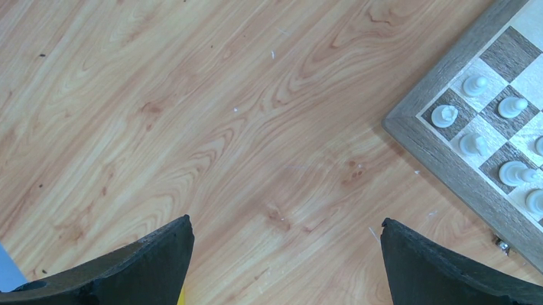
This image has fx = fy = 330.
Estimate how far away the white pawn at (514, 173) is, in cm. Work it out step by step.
Real span ≈ 2.6 cm
Opposite edges: (499, 173), (536, 173)
Span in the image = 536 - 499 = 37 px
Distance from the camera = focal length × real span / span in the image = 330 × 2.6 / 37 = 23.2 cm
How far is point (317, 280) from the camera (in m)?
0.331
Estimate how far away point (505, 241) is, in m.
0.265
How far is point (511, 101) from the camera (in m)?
0.241
